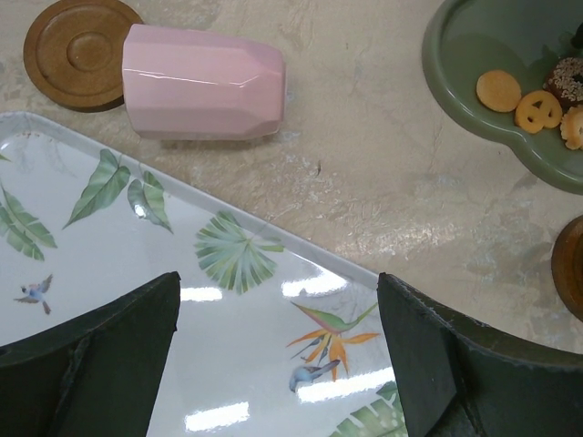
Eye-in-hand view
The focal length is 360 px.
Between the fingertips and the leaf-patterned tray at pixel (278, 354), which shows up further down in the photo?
the leaf-patterned tray at pixel (278, 354)

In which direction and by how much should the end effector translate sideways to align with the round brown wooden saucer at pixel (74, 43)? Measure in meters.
left by 0.19m

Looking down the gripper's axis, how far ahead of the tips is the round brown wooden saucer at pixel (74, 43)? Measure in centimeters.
approximately 25cm

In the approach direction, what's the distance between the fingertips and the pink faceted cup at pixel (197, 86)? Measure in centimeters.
approximately 15cm

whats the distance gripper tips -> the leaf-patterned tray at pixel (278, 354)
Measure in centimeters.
approximately 16cm

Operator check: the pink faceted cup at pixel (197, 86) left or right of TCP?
left

